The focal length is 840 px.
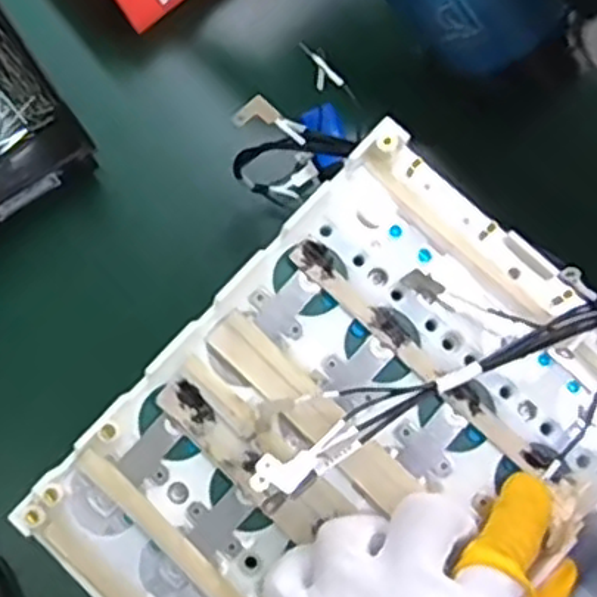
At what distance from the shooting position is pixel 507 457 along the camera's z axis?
364 mm

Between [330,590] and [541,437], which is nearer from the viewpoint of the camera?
[330,590]

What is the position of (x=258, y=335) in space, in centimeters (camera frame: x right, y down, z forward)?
(-1.8, 1.6, 36.7)

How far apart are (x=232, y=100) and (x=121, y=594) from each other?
32.5cm

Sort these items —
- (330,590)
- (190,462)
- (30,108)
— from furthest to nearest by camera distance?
(30,108), (190,462), (330,590)

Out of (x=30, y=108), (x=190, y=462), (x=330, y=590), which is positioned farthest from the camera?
(x=30, y=108)

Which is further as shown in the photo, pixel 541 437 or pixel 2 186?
pixel 2 186

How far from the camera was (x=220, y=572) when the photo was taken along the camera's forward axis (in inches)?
13.73

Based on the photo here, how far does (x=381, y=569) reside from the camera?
30.2 cm

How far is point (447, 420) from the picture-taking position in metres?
0.37

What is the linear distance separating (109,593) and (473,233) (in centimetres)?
21.9

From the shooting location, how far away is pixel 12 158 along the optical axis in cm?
53.7

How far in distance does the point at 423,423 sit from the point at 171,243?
0.819ft

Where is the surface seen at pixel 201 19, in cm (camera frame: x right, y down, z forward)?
(-6.7, -19.1, 56.5)

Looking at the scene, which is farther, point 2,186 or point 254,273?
point 2,186

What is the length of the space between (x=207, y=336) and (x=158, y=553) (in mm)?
94

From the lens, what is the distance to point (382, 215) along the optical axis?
14.90 inches

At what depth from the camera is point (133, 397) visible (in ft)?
1.18

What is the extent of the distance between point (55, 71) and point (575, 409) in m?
0.39

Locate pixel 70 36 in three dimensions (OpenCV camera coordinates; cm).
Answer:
(-15.3, -17.6, 54.8)

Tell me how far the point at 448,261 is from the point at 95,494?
184 mm

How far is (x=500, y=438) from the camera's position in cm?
36.4

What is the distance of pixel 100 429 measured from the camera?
1.146 ft
